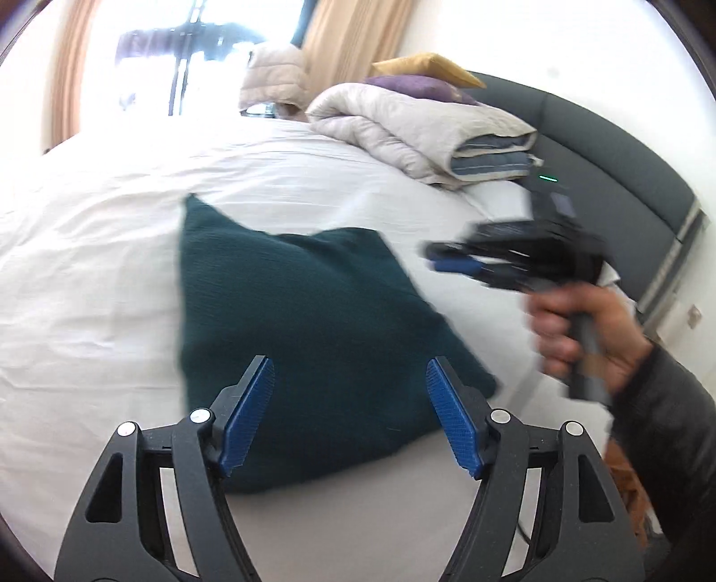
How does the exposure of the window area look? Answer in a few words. Overexposed and washed out
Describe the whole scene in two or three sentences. A dark green piece of fabric, apparently a garment, lies on a bed with a white sheet, with black gripper jaws with blue pads in the foreground. On the right, a hand holds a black hand-held device. Folded bedding and cushions are piled near a grey headboard, and a bright window with curtains is in the background.
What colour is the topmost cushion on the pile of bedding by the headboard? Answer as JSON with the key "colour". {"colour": "yellow"}
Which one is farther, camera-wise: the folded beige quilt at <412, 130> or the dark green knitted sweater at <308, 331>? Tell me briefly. The folded beige quilt is deeper.
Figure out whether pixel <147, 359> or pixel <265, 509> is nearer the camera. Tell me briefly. Pixel <265, 509> is closest.
